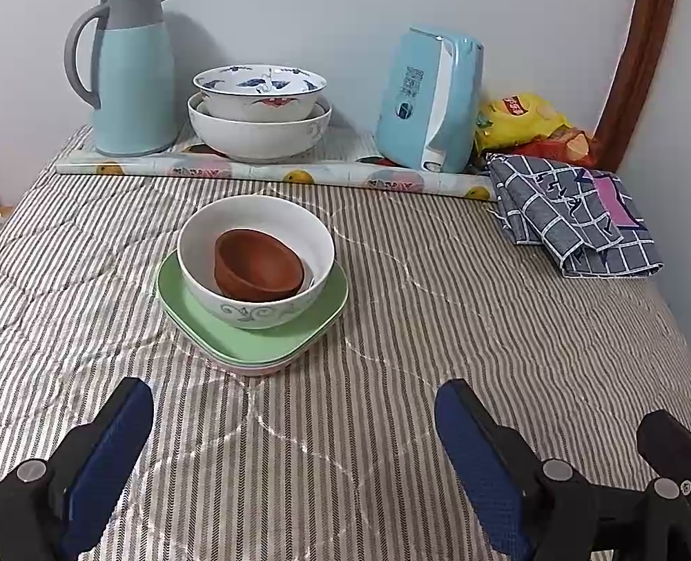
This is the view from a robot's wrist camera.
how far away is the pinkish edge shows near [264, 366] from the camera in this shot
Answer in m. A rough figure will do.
0.29

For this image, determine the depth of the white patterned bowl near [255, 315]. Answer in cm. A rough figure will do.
29

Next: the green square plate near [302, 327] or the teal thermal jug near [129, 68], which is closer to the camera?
green square plate

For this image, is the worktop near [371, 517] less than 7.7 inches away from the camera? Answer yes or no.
No.

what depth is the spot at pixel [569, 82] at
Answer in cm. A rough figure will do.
65

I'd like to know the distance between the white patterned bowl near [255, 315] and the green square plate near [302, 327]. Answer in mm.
49

